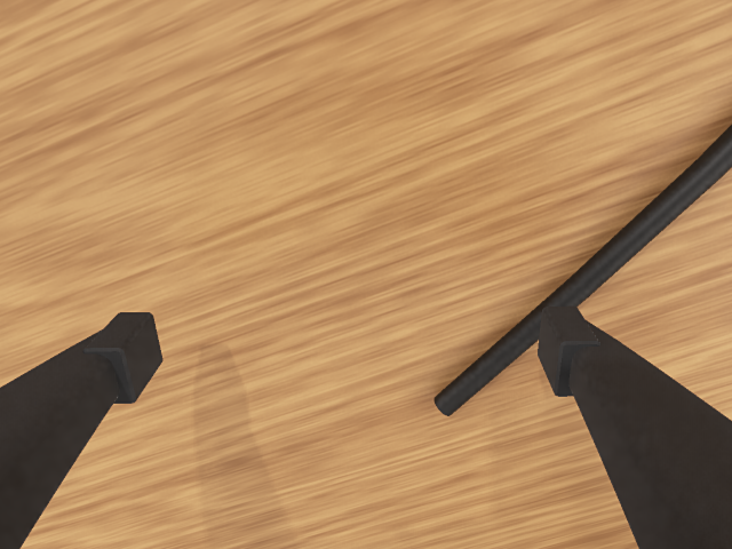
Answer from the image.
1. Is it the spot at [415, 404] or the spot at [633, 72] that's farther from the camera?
the spot at [415, 404]
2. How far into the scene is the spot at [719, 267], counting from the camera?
approx. 5.3 in
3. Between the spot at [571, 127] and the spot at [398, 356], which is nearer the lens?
the spot at [571, 127]
